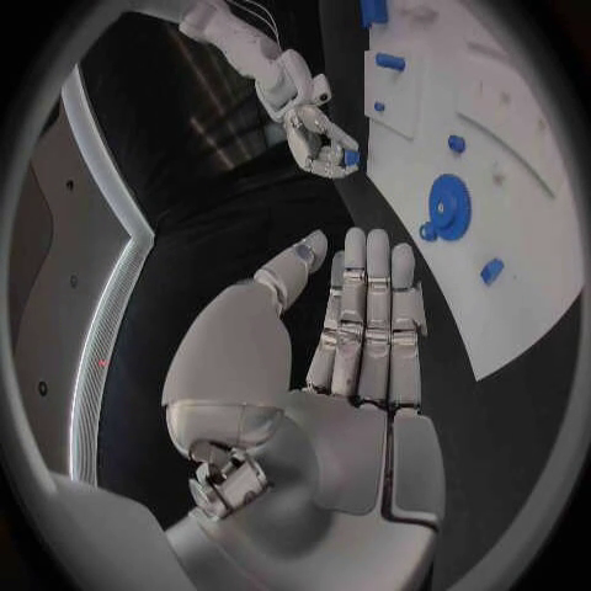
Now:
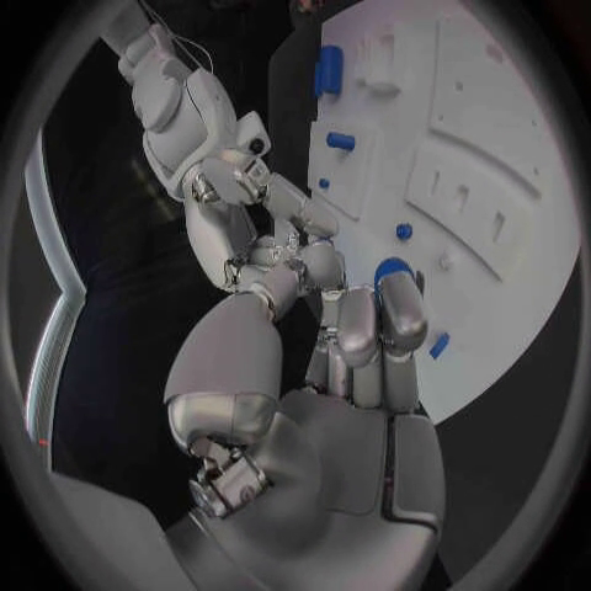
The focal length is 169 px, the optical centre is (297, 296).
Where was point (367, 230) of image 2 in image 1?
[422, 150]
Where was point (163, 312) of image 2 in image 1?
[224, 248]
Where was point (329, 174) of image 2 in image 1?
[383, 97]
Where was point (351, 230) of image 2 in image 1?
[406, 150]
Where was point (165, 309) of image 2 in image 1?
[227, 246]
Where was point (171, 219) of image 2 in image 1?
[231, 168]
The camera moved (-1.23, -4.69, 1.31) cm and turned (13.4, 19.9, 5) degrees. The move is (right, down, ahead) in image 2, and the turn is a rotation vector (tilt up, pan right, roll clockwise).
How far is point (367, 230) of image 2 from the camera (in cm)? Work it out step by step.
Match in image 1: (422, 150)
Lens distortion: too large to triangulate
Depth by eye ≈ 21.6 cm
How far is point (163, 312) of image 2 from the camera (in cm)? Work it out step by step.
Match in image 1: (224, 248)
Lens distortion: too large to triangulate
Depth by eye ≈ 78.8 cm
